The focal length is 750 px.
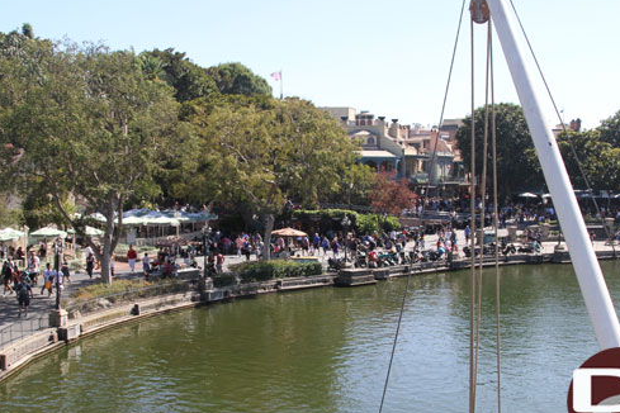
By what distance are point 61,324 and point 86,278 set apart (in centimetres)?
1111

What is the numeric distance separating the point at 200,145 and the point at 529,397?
80.3ft

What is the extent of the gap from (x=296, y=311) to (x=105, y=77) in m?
13.5

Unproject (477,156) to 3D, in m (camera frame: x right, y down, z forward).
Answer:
(15.48, -4.63, 69.98)

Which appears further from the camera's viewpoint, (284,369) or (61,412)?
(284,369)

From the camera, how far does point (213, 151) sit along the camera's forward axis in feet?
132

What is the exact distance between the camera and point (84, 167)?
32.2 metres

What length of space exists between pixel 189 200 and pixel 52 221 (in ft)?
30.4

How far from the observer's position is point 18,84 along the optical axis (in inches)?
1229

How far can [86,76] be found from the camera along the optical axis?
108ft

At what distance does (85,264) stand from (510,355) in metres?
24.0

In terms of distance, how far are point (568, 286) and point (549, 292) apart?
2.32 metres

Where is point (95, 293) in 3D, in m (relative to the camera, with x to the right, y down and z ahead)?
(-8.76, 3.55, 30.68)

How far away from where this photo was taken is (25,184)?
1310 inches

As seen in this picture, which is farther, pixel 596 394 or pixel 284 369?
pixel 284 369

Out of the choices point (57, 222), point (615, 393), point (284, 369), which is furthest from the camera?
point (57, 222)

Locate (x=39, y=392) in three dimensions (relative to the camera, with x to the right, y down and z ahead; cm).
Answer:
(-772, 531, 2139)

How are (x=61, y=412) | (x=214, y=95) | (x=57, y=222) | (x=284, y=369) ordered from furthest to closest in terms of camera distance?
(x=214, y=95) > (x=57, y=222) > (x=284, y=369) > (x=61, y=412)

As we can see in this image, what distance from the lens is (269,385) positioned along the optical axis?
2255 cm

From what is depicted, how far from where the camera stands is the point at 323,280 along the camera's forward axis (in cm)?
4107

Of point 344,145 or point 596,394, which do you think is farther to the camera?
point 344,145

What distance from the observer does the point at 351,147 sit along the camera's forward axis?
42.2 metres

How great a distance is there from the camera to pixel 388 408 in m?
20.4
